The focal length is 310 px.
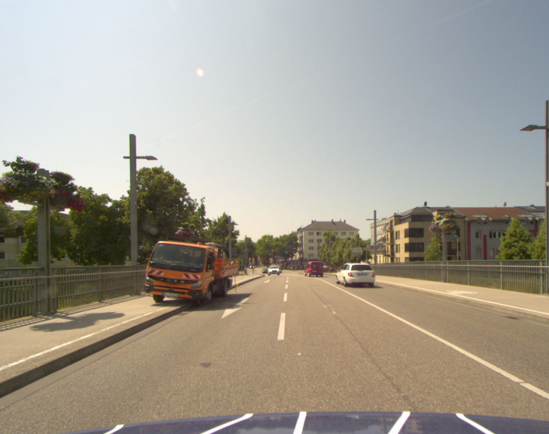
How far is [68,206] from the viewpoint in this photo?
960 cm

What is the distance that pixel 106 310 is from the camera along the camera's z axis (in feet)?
33.3

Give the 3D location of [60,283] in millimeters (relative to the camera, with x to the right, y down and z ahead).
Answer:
(-6237, 2011, 9477)

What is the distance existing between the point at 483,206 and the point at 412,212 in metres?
16.2

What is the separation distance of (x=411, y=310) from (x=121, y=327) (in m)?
8.35

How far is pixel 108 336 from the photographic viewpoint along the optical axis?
21.7ft

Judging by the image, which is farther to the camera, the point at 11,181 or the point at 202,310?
the point at 202,310

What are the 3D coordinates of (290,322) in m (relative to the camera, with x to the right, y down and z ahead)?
(0.44, 2.79, 7.76)

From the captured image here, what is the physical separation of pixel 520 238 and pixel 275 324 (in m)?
44.4

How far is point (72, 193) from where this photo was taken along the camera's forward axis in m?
9.98

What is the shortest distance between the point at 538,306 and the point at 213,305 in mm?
11181

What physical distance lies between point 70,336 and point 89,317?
7.71ft

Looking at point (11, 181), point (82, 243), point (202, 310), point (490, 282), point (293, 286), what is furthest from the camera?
point (82, 243)

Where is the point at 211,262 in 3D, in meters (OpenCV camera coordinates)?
(-2.22, 1.70, 11.16)

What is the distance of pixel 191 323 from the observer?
8.40 meters

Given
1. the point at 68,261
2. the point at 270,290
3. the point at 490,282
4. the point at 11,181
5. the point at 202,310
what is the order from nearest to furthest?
1. the point at 11,181
2. the point at 202,310
3. the point at 490,282
4. the point at 270,290
5. the point at 68,261

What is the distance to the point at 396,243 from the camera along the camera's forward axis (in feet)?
197

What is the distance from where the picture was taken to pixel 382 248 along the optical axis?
6969 centimetres

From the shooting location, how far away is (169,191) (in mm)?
42748

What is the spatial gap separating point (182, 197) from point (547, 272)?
40.0 meters

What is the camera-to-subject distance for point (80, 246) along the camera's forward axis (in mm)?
46625

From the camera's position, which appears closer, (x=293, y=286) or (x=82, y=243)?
(x=293, y=286)
